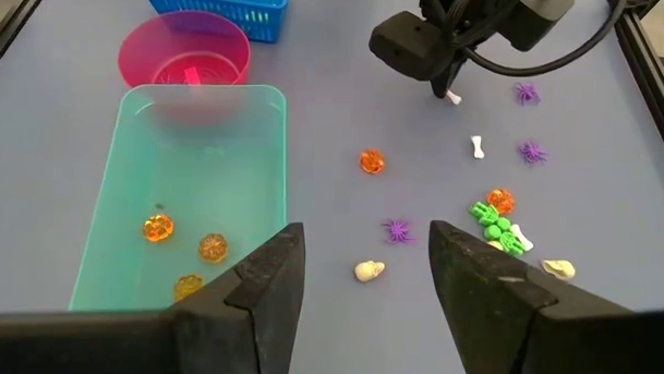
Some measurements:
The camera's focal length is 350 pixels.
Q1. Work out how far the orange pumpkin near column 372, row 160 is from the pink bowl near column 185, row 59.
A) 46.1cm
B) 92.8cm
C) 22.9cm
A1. C)

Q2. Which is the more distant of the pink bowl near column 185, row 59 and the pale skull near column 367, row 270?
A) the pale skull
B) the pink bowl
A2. B)

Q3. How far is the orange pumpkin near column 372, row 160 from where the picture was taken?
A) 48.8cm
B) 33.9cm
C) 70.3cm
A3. B)

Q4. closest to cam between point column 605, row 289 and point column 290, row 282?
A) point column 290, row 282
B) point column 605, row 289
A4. A)

